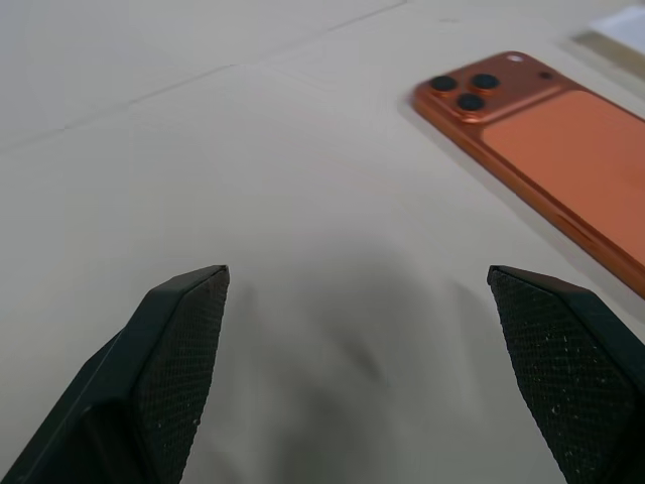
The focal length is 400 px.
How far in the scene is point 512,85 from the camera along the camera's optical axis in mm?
196

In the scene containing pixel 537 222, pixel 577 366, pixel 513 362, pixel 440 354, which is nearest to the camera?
pixel 577 366

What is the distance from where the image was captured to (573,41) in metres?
0.229

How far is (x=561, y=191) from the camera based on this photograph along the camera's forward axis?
15.3 centimetres

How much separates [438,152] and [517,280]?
0.346 feet

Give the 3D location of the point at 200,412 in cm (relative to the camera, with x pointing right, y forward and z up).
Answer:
(-2.5, 7.9, -3.4)

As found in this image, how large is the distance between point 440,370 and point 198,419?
0.070 metres

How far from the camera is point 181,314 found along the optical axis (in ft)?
0.233

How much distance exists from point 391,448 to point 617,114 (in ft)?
0.589

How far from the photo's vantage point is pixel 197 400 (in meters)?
0.076

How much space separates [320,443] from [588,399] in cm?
6.6

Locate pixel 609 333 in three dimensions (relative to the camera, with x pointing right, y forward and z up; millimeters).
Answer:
(46, 64, -15)

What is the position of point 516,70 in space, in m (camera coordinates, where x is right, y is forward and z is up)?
(0.098, 0.203, 0.089)

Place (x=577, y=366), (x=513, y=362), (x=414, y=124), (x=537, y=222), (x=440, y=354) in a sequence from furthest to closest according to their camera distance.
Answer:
1. (x=414, y=124)
2. (x=537, y=222)
3. (x=440, y=354)
4. (x=513, y=362)
5. (x=577, y=366)

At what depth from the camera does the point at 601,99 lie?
0.188 metres

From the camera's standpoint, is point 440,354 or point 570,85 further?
point 570,85

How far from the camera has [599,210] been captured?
14.6 cm

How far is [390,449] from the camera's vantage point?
0.339 feet

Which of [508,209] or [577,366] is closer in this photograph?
[577,366]

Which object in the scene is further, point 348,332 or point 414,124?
point 414,124

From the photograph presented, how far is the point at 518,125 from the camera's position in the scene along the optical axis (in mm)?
179

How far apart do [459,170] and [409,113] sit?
1.79 inches
